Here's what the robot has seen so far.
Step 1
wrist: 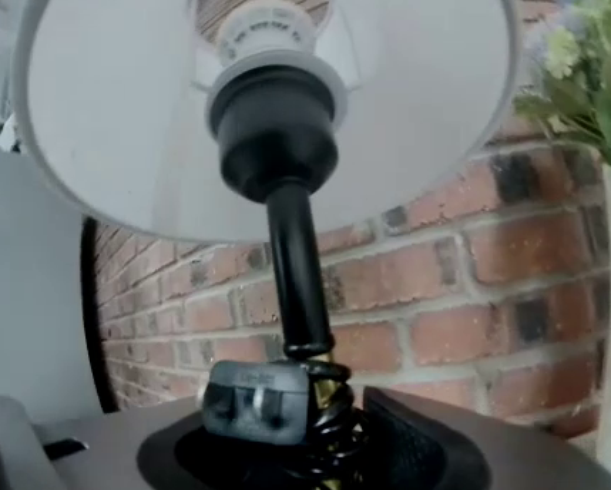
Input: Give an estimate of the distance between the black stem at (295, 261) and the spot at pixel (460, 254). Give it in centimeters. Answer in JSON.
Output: {"answer_cm": 14.4}
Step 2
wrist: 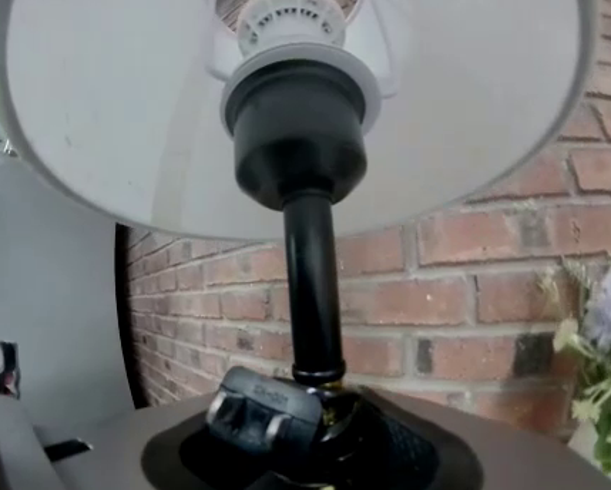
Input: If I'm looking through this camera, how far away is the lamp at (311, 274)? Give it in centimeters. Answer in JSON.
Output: {"answer_cm": 7.8}
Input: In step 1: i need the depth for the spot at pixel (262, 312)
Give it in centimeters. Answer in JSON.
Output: {"answer_cm": 22.7}
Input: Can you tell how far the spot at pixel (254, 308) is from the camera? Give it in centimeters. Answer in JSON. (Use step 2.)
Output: {"answer_cm": 31.2}
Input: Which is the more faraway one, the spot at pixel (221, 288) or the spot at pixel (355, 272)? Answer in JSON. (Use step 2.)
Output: {"answer": "spot at pixel (221, 288)"}
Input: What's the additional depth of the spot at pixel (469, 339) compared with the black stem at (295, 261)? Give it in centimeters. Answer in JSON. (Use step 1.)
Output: {"answer_cm": 5.3}
